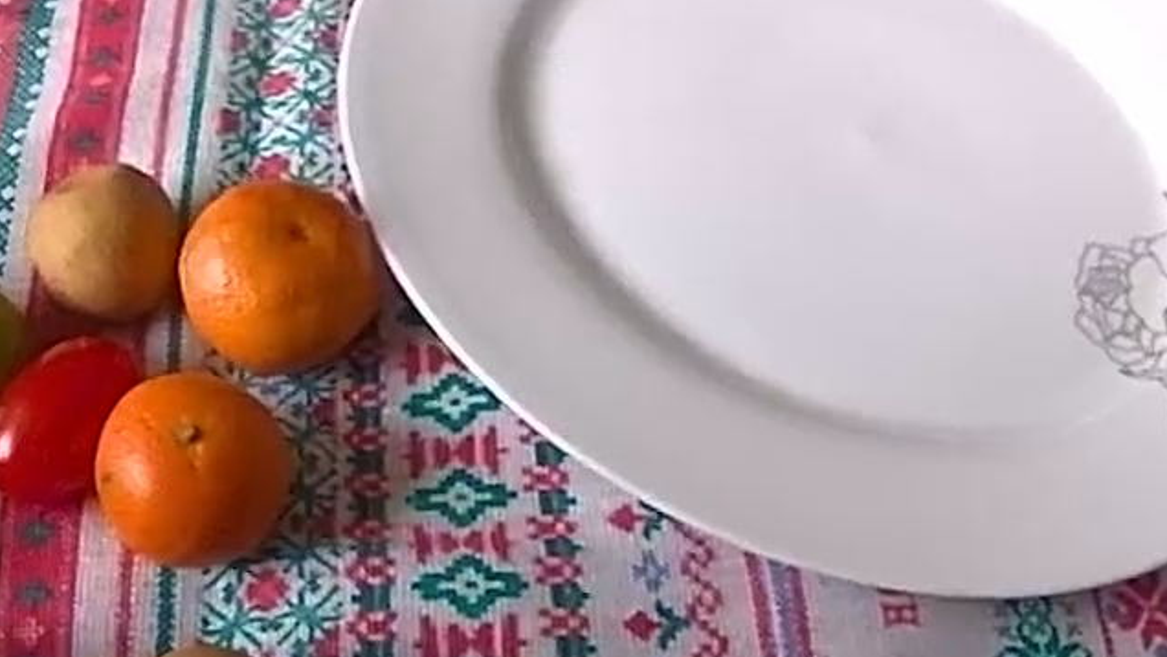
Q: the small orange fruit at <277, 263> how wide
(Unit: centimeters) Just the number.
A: 3
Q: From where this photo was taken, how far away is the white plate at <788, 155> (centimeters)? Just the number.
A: 25
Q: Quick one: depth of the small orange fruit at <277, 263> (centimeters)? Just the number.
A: 22
